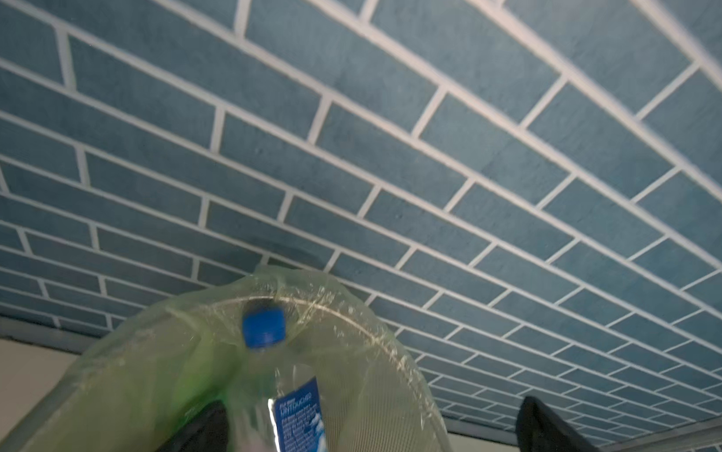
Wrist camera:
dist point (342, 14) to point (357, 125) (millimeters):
62
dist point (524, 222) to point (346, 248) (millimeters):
168
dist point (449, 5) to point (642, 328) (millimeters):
431
